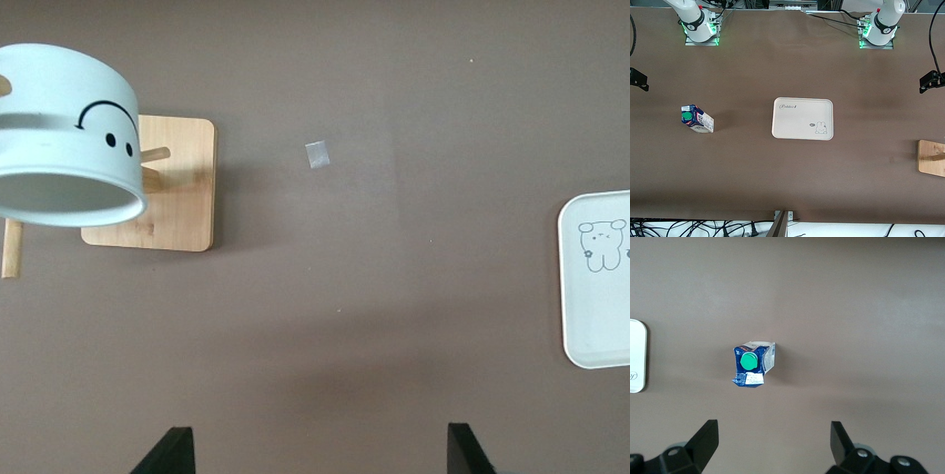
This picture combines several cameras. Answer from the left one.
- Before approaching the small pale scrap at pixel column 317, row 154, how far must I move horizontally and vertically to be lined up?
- left by 1.2 in, then up by 6.8 in
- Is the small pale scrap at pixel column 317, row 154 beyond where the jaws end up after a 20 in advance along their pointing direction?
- no
